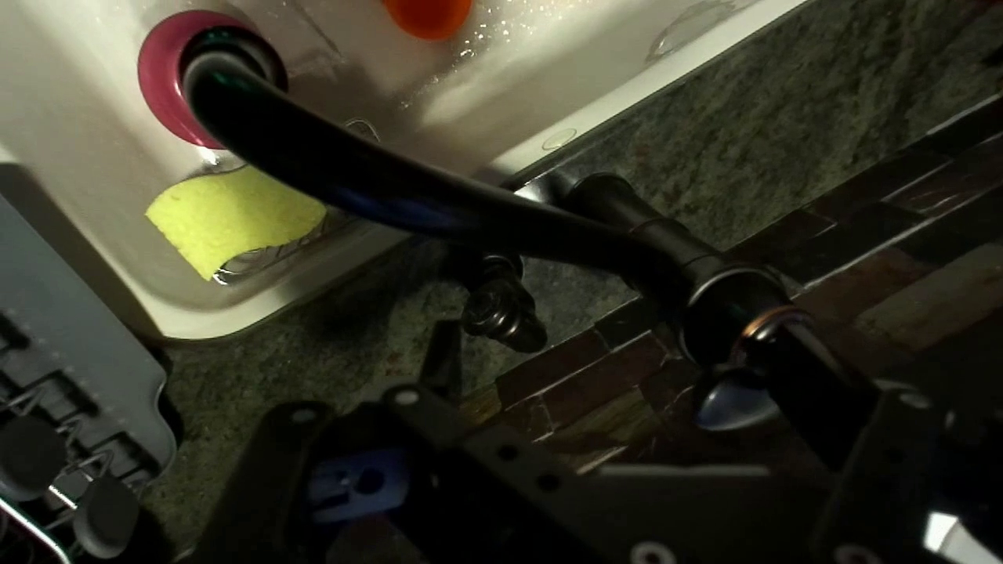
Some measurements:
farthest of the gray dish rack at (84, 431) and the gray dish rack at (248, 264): The gray dish rack at (248, 264).
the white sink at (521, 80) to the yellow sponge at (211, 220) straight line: 33.5 cm.
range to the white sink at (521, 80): 60.6 cm.
